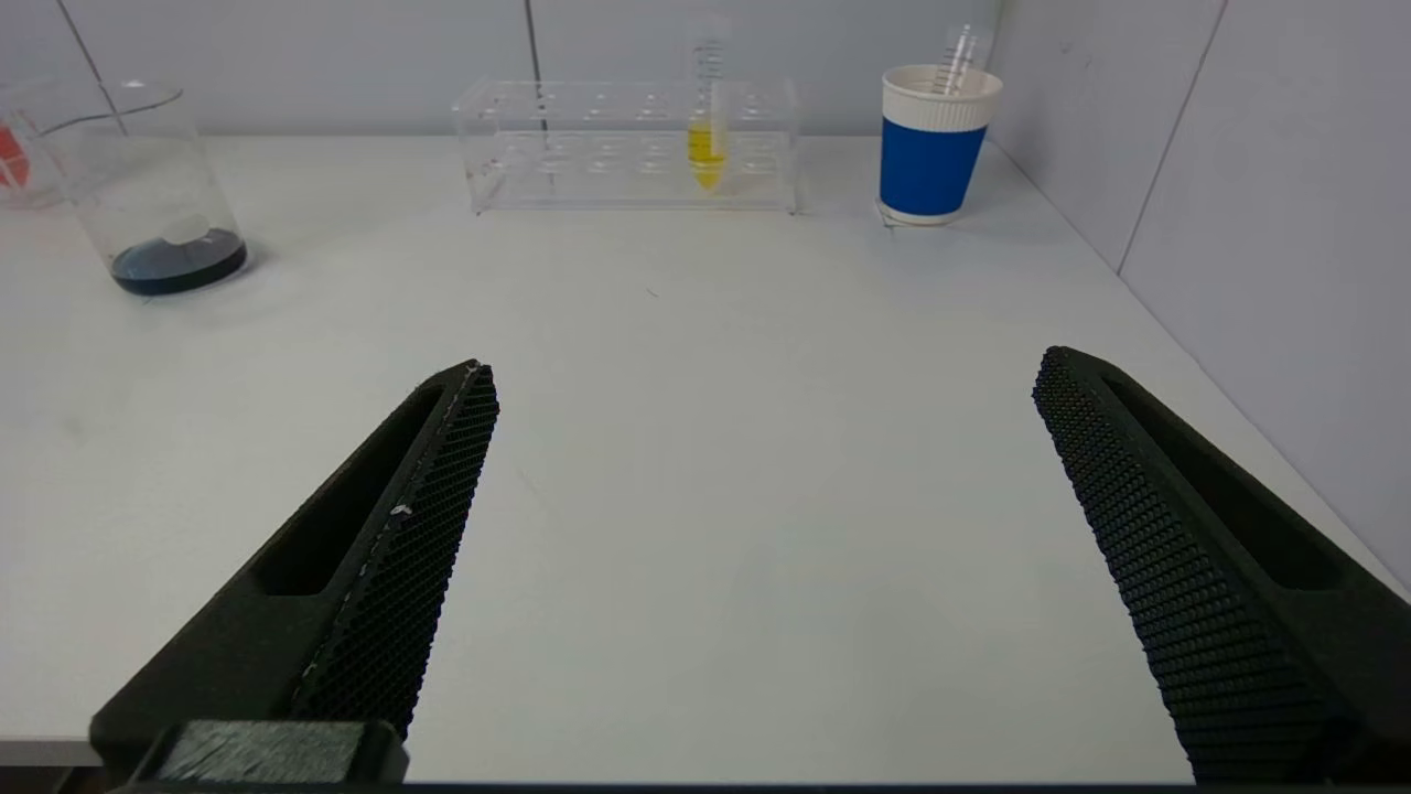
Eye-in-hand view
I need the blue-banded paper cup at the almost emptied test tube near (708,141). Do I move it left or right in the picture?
Left
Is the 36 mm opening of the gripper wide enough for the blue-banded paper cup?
Nope
